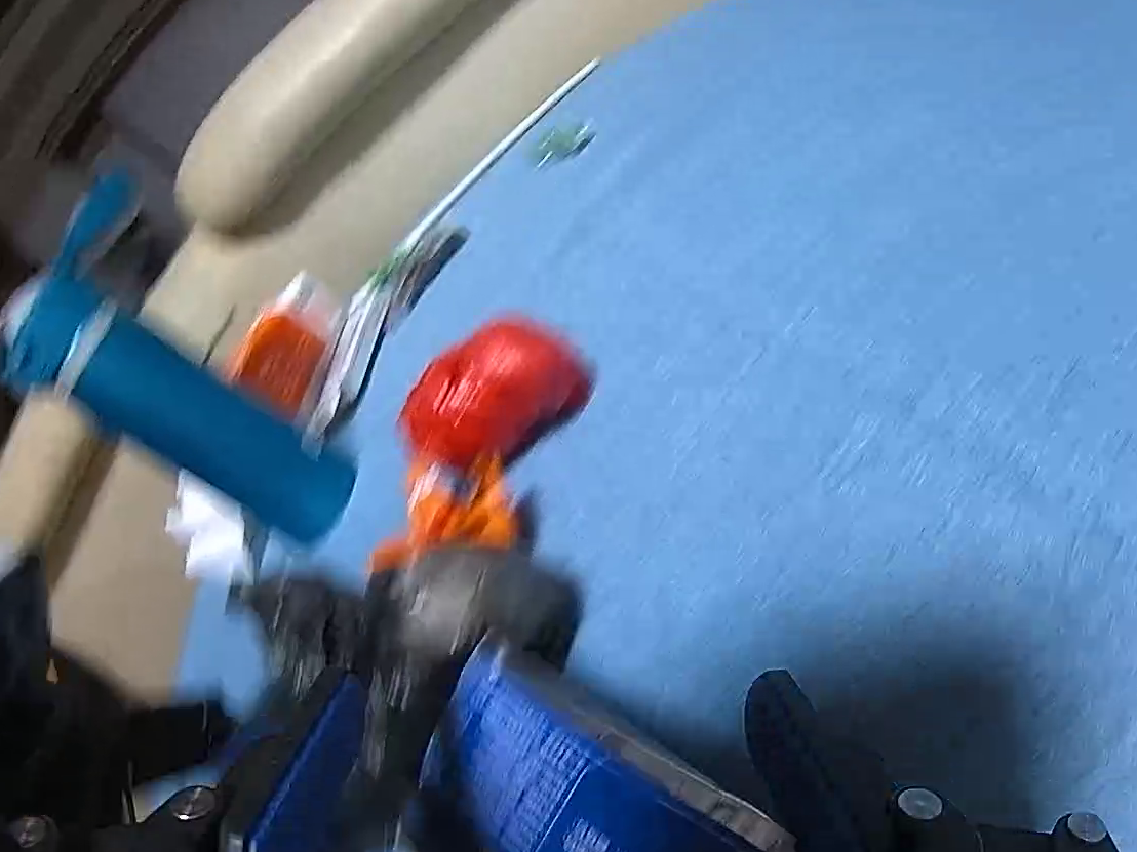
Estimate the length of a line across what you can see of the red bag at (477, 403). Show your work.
Actual size ≈ 6.2 cm
Edges: (413, 448), (566, 342)
Apparent size = √((566 - 413)² + (448 - 342)²) = 186 px
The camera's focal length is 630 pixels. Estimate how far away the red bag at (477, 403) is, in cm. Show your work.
Depth = focal length · actual size / apparent size = 630 · 6.2 / 186 = 21.0 cm
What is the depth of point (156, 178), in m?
3.29
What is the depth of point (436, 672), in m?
0.15
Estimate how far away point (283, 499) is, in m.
0.33
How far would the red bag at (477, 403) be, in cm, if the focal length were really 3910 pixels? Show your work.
Depth = focal length · actual size / apparent size = 3910 · 6.2 / 186 = 130.3 cm
